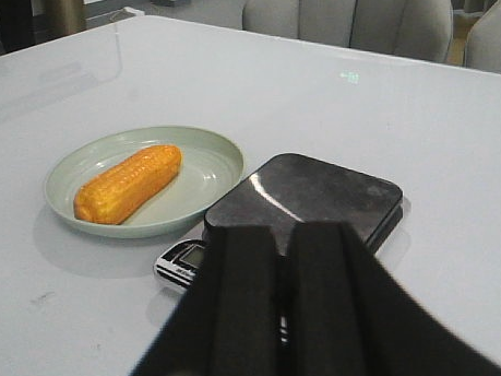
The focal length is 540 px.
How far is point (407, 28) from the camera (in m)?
1.13
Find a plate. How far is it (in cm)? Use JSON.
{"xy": [213, 162], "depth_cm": 58.7}
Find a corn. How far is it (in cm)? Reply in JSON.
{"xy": [121, 189], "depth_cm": 48.9}
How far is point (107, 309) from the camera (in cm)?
41.0
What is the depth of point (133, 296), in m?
0.42
